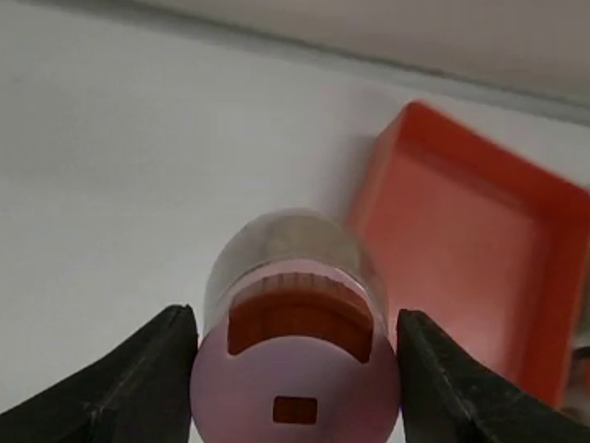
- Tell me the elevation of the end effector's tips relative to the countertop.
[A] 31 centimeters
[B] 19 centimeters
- A
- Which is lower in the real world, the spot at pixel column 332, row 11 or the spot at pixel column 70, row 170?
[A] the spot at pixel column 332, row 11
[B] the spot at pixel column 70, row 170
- B
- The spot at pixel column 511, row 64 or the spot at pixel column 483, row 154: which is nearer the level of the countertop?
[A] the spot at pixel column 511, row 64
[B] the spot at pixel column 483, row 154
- A
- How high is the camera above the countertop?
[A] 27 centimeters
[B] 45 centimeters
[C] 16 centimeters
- B
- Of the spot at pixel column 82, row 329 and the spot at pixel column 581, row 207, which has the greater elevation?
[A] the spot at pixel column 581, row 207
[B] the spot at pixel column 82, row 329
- A
